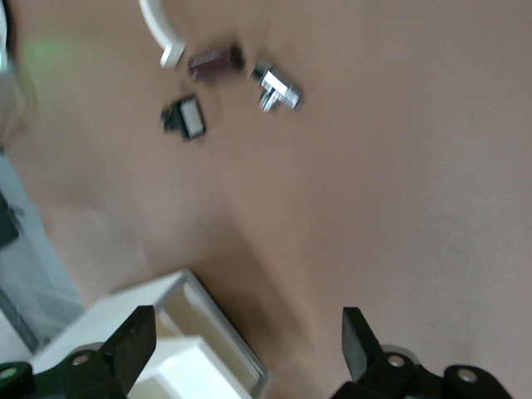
Q1. What's the camera depth reading for the white curved clamp at (172, 45)?
[A] 23.7 cm [B] 37.1 cm
A1. [B] 37.1 cm

Q2. To aim at the white curved clamp at (172, 45), where should the TCP go, across and up or down?
[A] 10.1 cm to the left, 22.6 cm up [B] 10.1 cm to the right, 22.6 cm up [C] 10.1 cm to the right, 22.6 cm down [D] 10.1 cm to the left, 22.6 cm down
A2. [A] 10.1 cm to the left, 22.6 cm up

